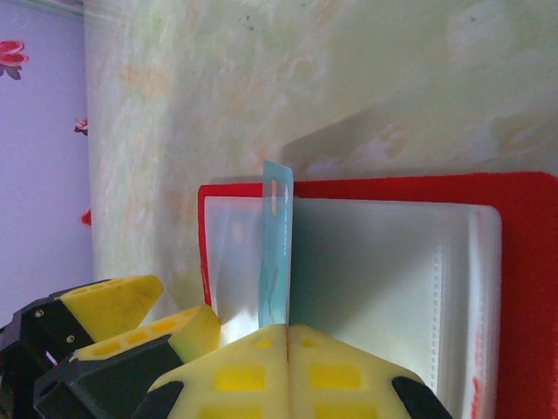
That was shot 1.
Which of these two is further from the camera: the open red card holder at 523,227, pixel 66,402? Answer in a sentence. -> Of the two, the open red card holder at 523,227 and pixel 66,402, the farther is pixel 66,402.
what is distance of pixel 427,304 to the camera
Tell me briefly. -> Pixel 427,304 is at a depth of 8.4cm.
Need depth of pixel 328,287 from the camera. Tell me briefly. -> The estimated depth of pixel 328,287 from the camera is 11.4cm.
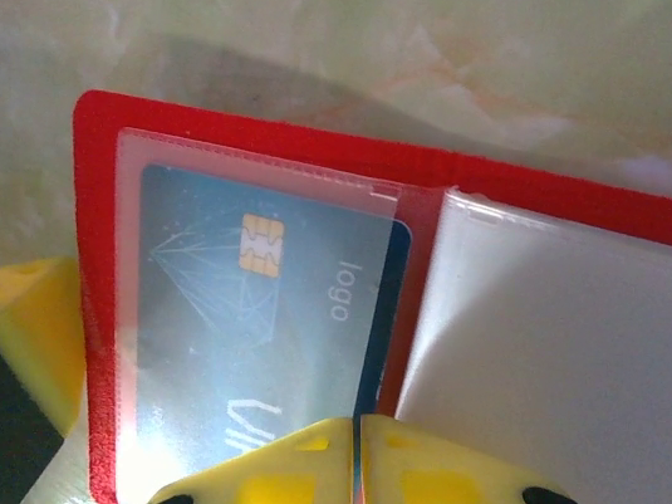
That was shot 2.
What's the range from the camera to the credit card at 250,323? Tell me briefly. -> The credit card at 250,323 is at a depth of 9.7cm.
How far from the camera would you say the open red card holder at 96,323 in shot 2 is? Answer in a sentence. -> Along the camera's viewing axis, the open red card holder at 96,323 in shot 2 is 11.1cm out.
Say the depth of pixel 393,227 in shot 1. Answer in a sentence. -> The distance from the camera to pixel 393,227 in shot 1 is 9.4cm.
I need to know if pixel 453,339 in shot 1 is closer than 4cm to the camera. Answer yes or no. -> No.
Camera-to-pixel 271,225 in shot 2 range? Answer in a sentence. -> Judging by eye, pixel 271,225 in shot 2 is 9.0cm from the camera.
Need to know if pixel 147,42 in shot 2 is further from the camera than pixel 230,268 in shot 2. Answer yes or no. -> Yes.
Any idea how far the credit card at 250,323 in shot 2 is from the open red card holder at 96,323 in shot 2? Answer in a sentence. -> Between the credit card at 250,323 in shot 2 and the open red card holder at 96,323 in shot 2, the distance is 4.0cm.
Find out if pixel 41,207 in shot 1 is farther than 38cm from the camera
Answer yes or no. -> Yes.
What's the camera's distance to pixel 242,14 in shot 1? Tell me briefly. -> The camera depth at pixel 242,14 in shot 1 is 16.1cm.
